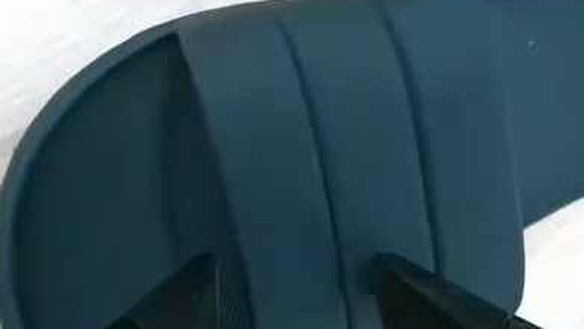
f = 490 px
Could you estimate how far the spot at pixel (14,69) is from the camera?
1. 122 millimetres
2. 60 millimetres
1
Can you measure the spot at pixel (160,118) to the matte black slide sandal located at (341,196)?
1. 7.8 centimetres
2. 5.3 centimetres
2
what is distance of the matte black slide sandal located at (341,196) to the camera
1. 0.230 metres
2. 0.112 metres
2
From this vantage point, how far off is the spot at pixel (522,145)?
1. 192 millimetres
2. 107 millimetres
1
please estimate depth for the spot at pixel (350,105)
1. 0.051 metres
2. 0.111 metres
2
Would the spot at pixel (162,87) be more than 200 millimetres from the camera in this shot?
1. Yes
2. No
2
